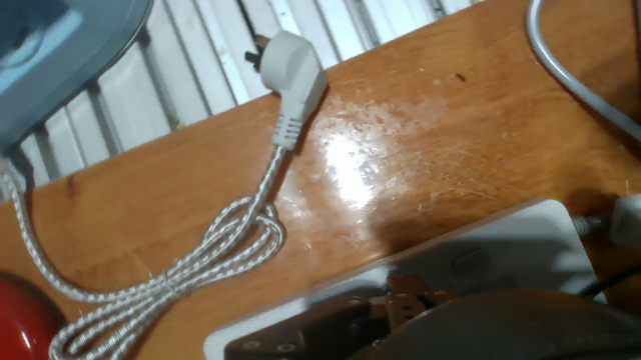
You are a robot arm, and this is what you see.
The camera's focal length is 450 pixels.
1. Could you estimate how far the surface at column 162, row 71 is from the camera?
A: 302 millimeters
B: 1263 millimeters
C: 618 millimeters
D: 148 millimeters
A
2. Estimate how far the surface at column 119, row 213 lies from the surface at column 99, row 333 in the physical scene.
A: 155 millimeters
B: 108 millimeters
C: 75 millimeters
C
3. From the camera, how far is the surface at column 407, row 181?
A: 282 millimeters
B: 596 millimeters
A
